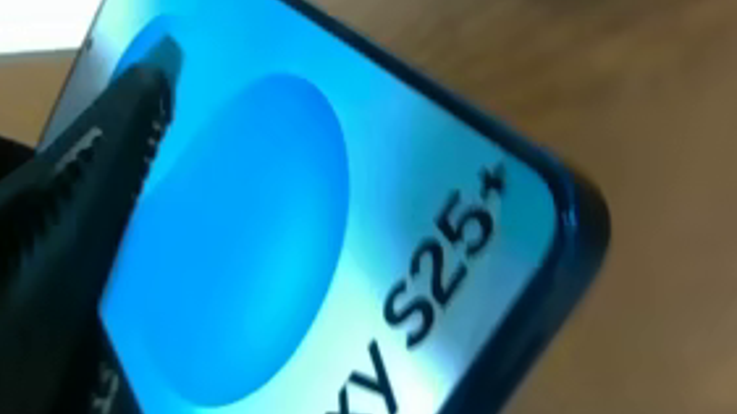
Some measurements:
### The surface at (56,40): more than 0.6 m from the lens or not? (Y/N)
Y

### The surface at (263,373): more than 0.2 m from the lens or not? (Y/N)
N

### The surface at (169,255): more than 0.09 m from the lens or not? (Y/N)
Y

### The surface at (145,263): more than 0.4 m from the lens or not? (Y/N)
N

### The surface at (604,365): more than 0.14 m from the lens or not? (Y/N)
Y

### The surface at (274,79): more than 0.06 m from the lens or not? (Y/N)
Y

